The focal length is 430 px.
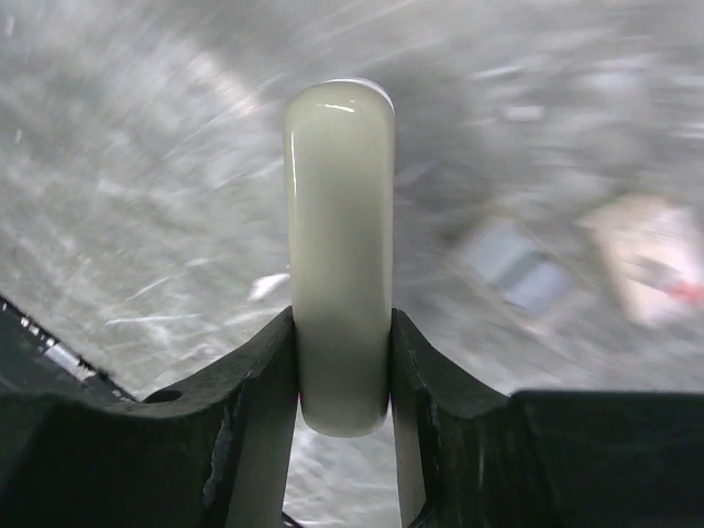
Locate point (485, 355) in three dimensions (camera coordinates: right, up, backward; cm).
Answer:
(6.6, -4.9, -22.8)

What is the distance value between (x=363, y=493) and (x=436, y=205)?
19.6 cm

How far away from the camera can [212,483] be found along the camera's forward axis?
64 millimetres

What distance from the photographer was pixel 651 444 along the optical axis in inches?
1.25

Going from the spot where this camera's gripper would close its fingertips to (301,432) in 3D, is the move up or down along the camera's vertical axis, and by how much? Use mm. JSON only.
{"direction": "down", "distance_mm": 83}

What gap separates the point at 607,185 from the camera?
18.7cm

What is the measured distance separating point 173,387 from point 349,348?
0.187 feet

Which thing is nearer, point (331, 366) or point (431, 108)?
point (331, 366)

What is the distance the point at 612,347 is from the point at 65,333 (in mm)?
291

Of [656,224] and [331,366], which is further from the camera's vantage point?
[656,224]

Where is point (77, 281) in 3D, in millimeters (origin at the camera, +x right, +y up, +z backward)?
(-144, -10, -219)

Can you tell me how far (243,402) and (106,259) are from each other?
0.175m

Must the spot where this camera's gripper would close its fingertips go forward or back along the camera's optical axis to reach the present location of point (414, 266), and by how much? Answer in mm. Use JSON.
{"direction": "forward", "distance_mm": 58}

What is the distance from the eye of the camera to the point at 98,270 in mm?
216

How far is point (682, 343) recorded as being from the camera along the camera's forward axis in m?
0.219

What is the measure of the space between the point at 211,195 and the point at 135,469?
16.4 cm

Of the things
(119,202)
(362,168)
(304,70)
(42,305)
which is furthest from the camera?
(42,305)

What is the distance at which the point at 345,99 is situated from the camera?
0.358 ft

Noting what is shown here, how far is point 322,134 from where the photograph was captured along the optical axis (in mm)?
110

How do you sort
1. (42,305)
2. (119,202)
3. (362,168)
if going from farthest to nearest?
(42,305)
(119,202)
(362,168)

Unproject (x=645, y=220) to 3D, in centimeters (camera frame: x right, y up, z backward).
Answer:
(11.7, 1.7, -17.6)

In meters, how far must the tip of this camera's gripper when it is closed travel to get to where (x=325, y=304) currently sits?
0.027

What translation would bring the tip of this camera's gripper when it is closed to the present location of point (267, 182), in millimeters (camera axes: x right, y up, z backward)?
(-36, 54, -44)

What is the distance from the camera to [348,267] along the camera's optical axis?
0.120 m

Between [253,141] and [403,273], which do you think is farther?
[403,273]

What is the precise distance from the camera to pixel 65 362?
24.1 centimetres

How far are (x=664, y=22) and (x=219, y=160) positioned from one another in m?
0.184
